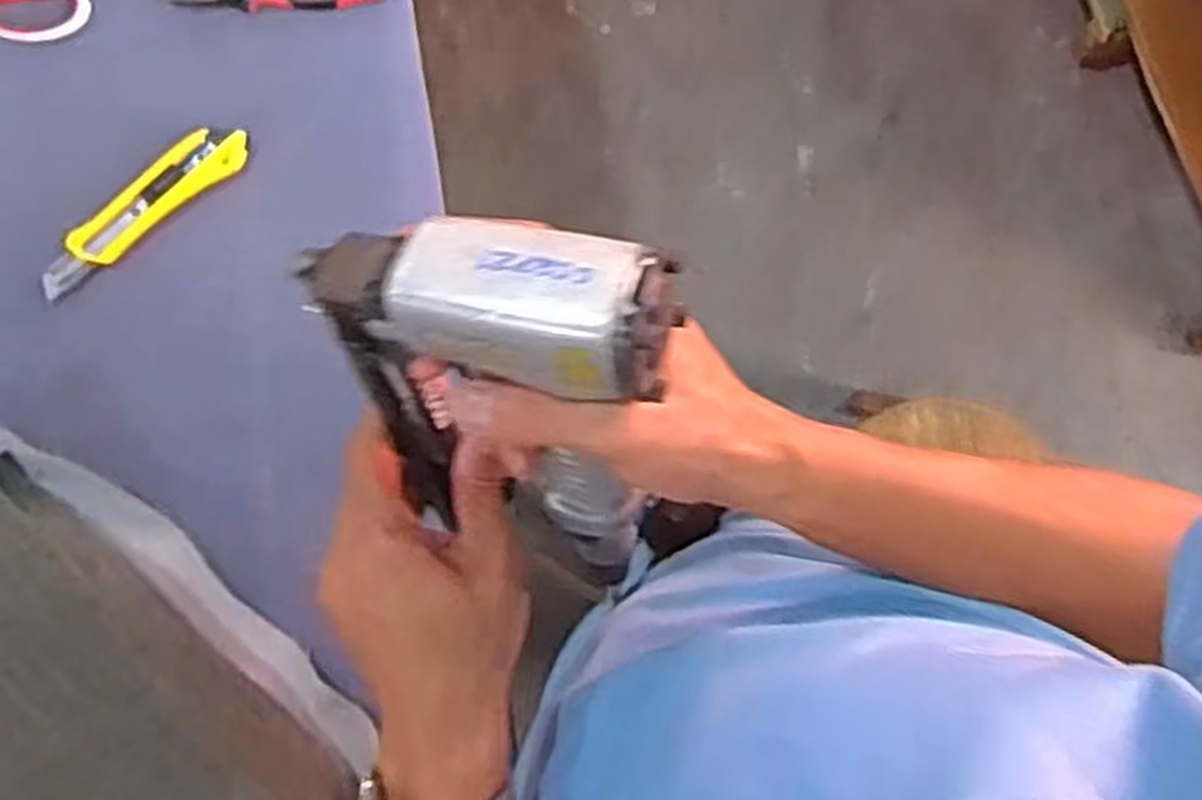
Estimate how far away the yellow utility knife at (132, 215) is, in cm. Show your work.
Opposite edges: (41, 280), (245, 130)
Real size across the view ≈ 18.2 cm
Size in the image = √((245 - 41)² + (280 - 130)²) = 253 px
Focal length ≈ 1020 px
Depth = focal length · real size / size in the image = 1020 · 18.2 / 253 = 73.4 cm
